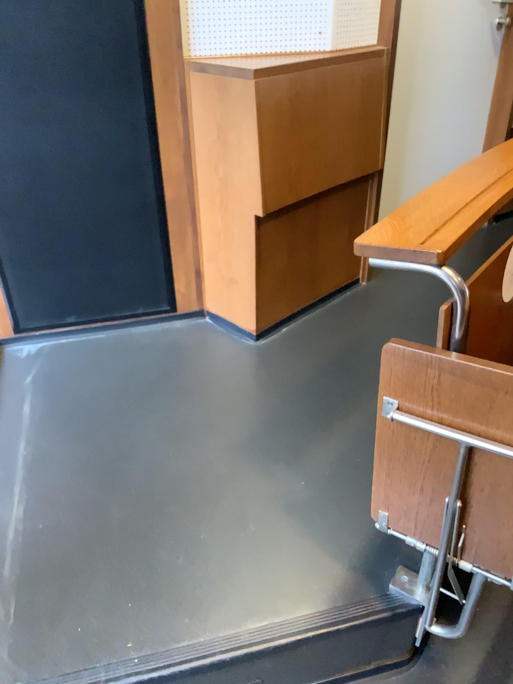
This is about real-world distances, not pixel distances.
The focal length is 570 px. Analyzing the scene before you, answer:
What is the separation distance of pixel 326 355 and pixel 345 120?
80 centimetres

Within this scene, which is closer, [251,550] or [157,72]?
[251,550]

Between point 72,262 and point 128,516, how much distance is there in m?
0.95

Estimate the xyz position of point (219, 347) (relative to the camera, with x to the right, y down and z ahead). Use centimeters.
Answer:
(-13, 5, 204)

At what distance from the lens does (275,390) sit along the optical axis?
1819 mm

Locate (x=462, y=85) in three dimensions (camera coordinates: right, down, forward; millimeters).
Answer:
(913, -1099, 2525)

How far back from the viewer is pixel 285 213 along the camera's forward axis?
76.3 inches

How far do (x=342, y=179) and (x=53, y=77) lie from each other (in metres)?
0.99

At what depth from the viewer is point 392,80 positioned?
7.23 ft

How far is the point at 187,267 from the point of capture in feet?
6.89

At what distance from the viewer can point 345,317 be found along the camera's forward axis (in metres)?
2.21

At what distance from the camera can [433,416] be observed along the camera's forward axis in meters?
0.93

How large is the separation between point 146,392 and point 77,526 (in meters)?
0.53

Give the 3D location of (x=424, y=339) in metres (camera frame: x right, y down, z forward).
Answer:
(0.60, 0.02, 2.04)

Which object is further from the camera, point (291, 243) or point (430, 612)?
point (291, 243)

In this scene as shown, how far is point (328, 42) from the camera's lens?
6.09ft

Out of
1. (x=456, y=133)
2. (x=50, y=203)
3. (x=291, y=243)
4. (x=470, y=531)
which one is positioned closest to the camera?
(x=470, y=531)

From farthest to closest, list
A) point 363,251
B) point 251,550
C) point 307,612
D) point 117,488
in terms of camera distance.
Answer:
point 117,488 → point 251,550 → point 307,612 → point 363,251

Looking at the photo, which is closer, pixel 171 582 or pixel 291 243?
pixel 171 582

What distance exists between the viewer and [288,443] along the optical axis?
1.61m

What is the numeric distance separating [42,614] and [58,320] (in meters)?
1.11

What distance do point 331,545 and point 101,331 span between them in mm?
1195

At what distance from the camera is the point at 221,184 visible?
185 centimetres
